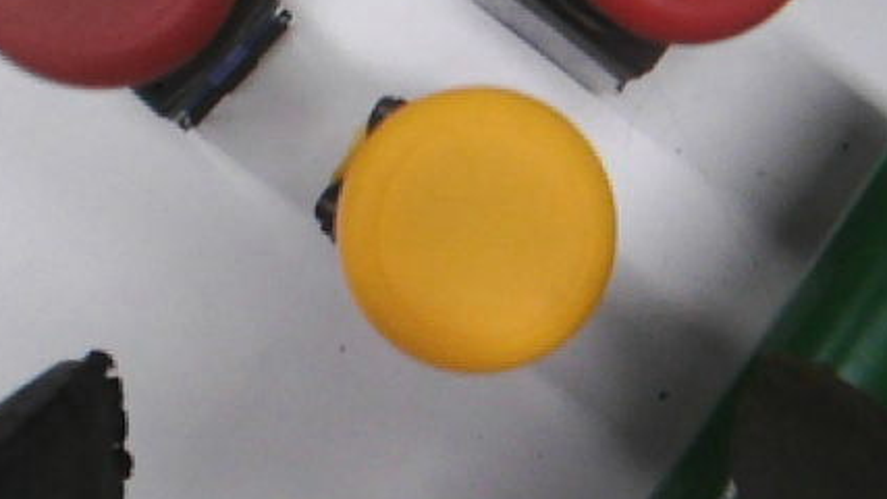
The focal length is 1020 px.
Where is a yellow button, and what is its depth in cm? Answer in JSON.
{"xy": [478, 229], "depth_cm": 14.0}
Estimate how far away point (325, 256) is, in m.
0.21
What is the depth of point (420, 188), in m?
0.14
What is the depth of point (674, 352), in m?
0.22
